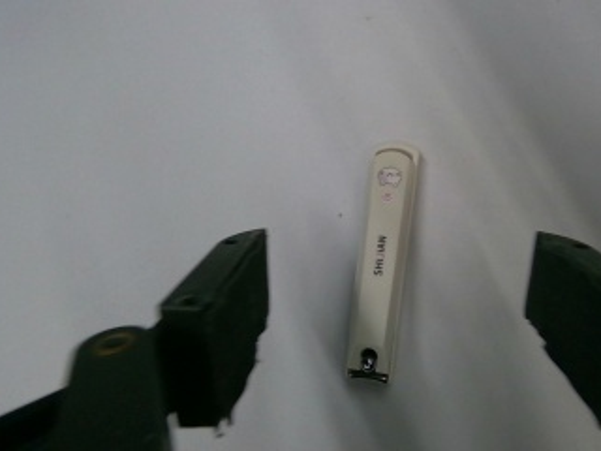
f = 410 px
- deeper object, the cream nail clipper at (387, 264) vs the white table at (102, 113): white table
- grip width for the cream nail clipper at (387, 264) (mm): 12
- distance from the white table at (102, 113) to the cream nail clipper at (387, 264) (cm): 12
